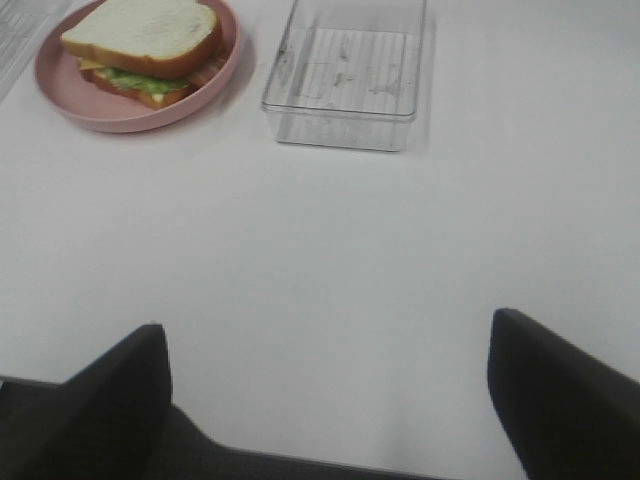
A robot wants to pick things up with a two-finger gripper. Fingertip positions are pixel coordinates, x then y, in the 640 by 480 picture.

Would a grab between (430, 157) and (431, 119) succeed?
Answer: No

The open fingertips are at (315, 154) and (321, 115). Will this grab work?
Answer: Yes

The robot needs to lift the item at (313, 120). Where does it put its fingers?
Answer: [[394, 110], [430, 112]]

